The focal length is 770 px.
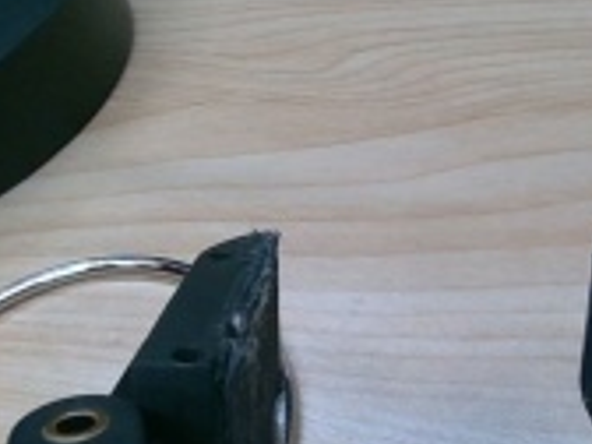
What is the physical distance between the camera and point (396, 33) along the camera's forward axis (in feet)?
0.73

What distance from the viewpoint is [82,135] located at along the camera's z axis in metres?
0.22

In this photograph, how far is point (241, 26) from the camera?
240 millimetres

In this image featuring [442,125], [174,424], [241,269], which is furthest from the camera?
[442,125]

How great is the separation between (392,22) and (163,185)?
0.08 metres

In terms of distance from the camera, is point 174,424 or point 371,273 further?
point 371,273

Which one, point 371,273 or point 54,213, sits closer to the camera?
point 371,273

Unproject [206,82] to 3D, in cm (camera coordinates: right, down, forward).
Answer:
(-2.5, -3.9, 22.3)

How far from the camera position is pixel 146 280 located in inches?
6.92

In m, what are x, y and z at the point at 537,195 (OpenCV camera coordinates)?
(0.054, -0.006, 0.167)

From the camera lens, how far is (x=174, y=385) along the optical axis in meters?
0.07

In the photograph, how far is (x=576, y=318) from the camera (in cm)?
14.3

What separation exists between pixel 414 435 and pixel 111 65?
145mm

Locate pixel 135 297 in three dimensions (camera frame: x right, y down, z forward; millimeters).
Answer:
(-35, 17, 172)

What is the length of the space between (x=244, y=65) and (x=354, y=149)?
0.174ft

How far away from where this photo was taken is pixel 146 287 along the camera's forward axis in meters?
0.17

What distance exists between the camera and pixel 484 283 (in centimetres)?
15.4

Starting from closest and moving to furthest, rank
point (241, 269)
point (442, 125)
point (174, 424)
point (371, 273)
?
point (174, 424), point (241, 269), point (371, 273), point (442, 125)

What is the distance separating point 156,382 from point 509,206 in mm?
113

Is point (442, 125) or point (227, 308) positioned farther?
point (442, 125)

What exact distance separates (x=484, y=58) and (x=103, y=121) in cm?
10.6

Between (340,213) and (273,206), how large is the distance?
0.66 inches

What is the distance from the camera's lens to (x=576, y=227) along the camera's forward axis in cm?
15.9
